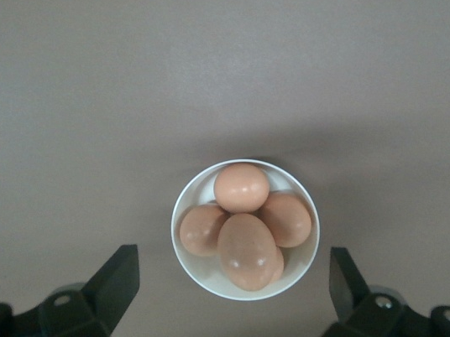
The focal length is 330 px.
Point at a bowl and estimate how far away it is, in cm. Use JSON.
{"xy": [183, 256], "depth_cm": 26.6}
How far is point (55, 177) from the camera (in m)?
0.305
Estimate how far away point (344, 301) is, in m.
0.122
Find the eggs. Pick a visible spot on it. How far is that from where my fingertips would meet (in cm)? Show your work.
Where the fingertips would meet: pixel (237, 255), depth ≈ 16.4 cm
Eggs: pixel (242, 186), depth ≈ 25.4 cm
Ahead = object depth - fingertip depth = 25.4 - 16.4 = 9.0 cm
Right of the fingertips ≈ -0.2 cm
Down from the fingertips ≈ -2.1 cm
Straight-line distance = √(ahead² + right² + down²) = √(9.0² + (-0.2)² + (-2.1)²) = 9.2 cm
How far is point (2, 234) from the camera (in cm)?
31.2
